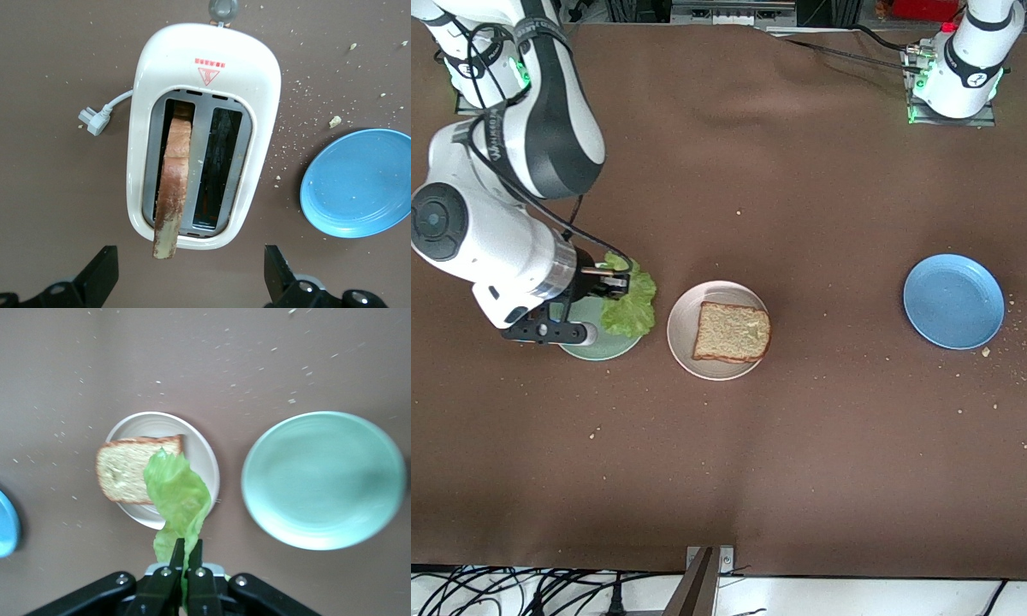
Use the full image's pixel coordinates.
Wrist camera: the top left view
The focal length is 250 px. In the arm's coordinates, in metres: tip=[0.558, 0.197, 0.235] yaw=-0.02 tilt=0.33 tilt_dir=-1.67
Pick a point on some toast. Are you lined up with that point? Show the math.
Toast: pixel (174, 187)
Spot straight below the gripper: (198, 185)
Gap right in the image ~ -0.011 m
Gap up in the image ~ 0.040 m
Image right, in the arm's axes = (cos(yaw), sin(yaw)) = (cos(-0.02), sin(-0.02)) = (1.000, -0.020)
Image up, in the arm's axes = (-sin(yaw), cos(yaw)) = (0.020, 1.000)
Move = gap right * image right + gap up * image up = -0.011 * (1.000, -0.020) + 0.040 * (0.020, 1.000) = (-0.010, 0.040) m
New position = tip + move = (0.558, 0.197) + (-0.010, 0.040) = (0.548, 0.237) m
Distance to move = sqrt((-0.010)**2 + 0.040**2) = 0.041 m
Lined up (within 0.02 m)? 0.041 >= 0.02, so no
